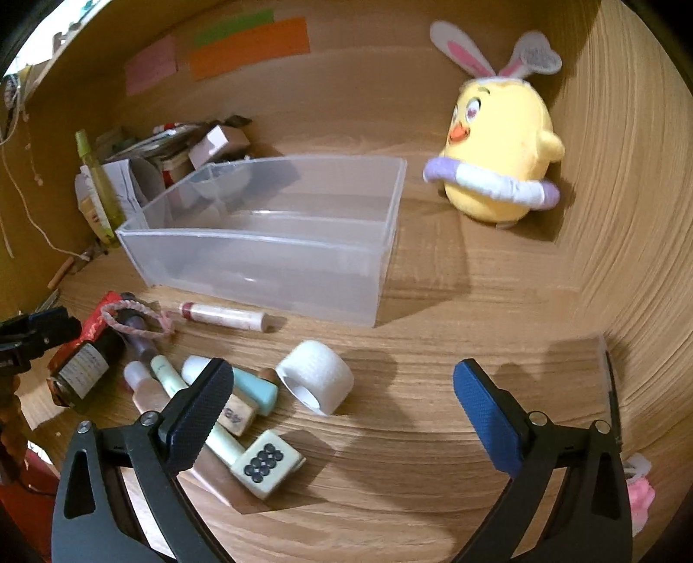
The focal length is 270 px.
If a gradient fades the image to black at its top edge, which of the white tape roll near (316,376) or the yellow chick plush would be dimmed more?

The yellow chick plush

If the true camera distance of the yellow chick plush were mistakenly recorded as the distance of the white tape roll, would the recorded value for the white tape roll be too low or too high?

Too high

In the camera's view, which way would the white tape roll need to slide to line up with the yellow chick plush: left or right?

Right

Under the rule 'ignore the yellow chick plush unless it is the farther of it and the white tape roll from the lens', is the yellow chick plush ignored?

No

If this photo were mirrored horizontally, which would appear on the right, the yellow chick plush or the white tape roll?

The white tape roll

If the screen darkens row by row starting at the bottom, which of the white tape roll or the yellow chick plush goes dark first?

The white tape roll

